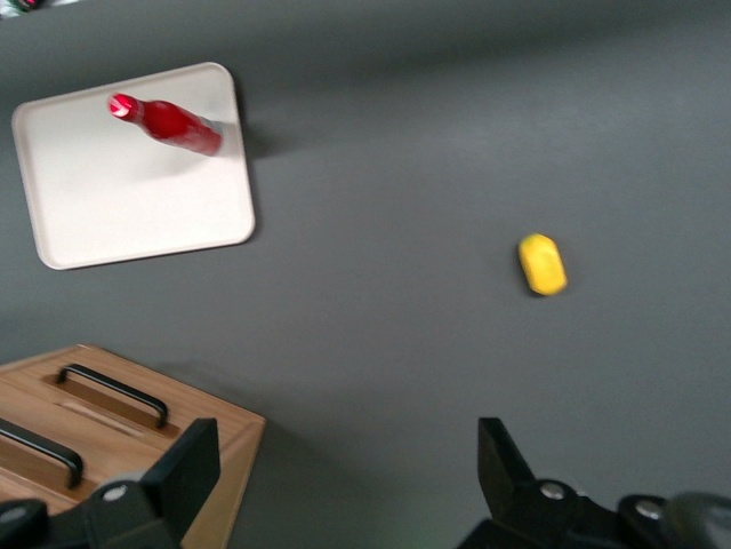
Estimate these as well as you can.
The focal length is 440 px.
Question: Find how much deeper the surface at (157, 219) is than the surface at (663, 173) in this image. Give it in cm. Digits only.
Answer: 11.1

Question: What distance separates the surface at (525, 260) from the camera, in cm? Digits only.
Answer: 58.0

Question: I want to know how far the surface at (380, 504) is from the camera. Give it in cm. Digits only.
Answer: 68.1

Question: dist the surface at (275, 435) to the surface at (663, 173), in cm? Digits only.
Answer: 67.3

Question: Would you say the surface at (467, 249) lies more than 84 cm from where the camera is? (Y/N)
Answer: N

Question: Checking: how far is the surface at (418, 365) from my camera right now, in cm? Digits only.
Answer: 65.0

